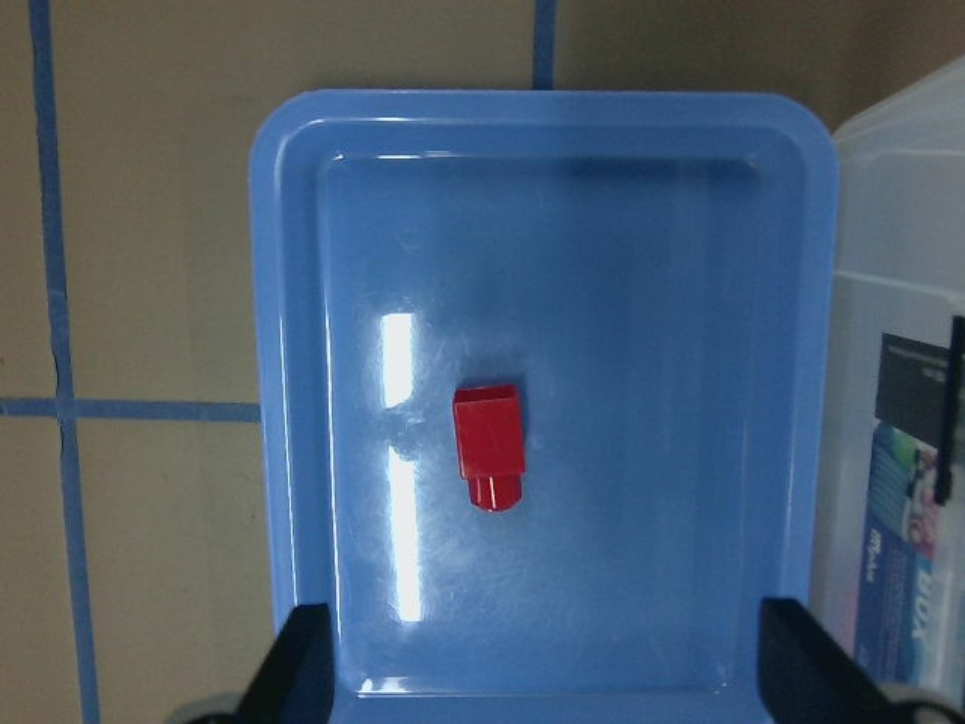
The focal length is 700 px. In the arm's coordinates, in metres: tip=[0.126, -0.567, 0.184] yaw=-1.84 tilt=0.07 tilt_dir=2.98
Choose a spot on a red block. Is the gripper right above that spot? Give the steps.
Red block: at (489, 447)
Spot straight below the gripper: (511, 433)
Error right in the image ≈ -0.011 m
Error up in the image ≈ -0.006 m
Image right, in the arm's axes = (cos(yaw), sin(yaw)) = (cos(-1.84), sin(-1.84)) = (-0.266, -0.964)
Image up, in the arm's axes = (-sin(yaw), cos(yaw)) = (0.964, -0.266)
Move = error right × image right + error up × image up = -0.011 × (-0.266, -0.964) + (-0.006) × (0.964, -0.266) = (-0.003, 0.012) m
Target = tip + move = (0.126, -0.567) + (-0.003, 0.012) = (0.123, -0.555) m
Distance to move = √((-0.003)² + 0.012²) = 0.012 m
Lined up (within 0.02 m)? 0.012 < 0.02, so yes
